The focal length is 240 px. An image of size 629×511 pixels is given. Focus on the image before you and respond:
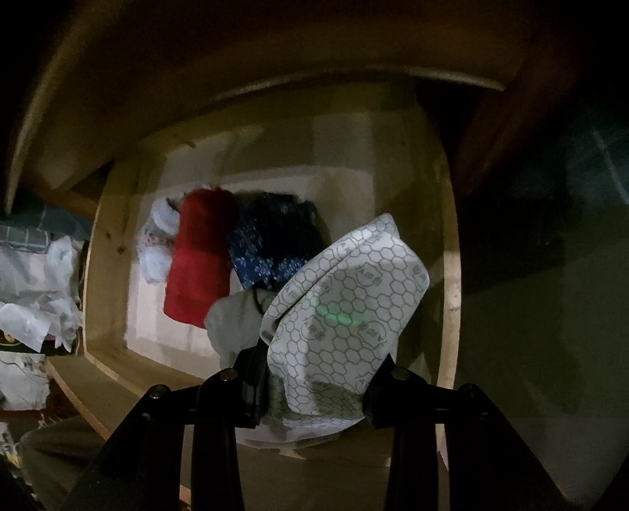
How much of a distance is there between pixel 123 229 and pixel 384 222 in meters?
0.326

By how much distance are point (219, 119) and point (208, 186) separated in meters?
0.079

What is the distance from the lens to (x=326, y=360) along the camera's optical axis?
79mm

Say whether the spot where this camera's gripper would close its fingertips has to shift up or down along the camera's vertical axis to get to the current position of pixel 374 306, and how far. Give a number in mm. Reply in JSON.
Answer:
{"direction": "up", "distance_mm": 23}

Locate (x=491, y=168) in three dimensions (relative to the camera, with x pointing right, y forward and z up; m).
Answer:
(0.103, 0.104, 0.057)

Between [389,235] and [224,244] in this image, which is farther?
[224,244]

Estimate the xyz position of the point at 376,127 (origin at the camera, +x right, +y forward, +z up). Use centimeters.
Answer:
(6.4, 21.2, 14.3)

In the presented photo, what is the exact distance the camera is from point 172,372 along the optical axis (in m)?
0.211

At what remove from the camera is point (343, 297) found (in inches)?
3.21

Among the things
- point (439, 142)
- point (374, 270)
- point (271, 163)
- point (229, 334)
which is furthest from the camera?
point (271, 163)

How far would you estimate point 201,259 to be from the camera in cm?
18.6

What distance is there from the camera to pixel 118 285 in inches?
9.50

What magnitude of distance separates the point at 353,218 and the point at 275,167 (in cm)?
9.7

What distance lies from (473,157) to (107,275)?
378 mm

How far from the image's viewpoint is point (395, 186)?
198 mm

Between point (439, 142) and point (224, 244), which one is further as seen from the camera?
point (224, 244)

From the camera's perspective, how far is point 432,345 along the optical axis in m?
0.128

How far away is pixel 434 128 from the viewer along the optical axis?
0.130 metres

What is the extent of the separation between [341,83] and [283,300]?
19.7 centimetres

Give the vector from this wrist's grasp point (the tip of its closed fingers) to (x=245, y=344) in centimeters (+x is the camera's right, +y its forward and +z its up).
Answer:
(-4.9, 3.0, -1.7)

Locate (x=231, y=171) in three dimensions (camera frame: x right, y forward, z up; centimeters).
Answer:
(-9.1, 24.2, 10.5)

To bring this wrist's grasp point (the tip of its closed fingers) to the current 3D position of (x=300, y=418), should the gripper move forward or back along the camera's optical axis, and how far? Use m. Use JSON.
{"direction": "back", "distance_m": 0.046}

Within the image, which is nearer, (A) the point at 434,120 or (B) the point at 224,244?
(A) the point at 434,120

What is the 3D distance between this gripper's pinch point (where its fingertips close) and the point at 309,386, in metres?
0.050

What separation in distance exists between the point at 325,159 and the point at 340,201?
1.91 inches

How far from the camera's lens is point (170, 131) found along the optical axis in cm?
21.8

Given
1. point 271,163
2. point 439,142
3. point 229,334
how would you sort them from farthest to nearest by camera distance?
point 271,163 > point 229,334 > point 439,142
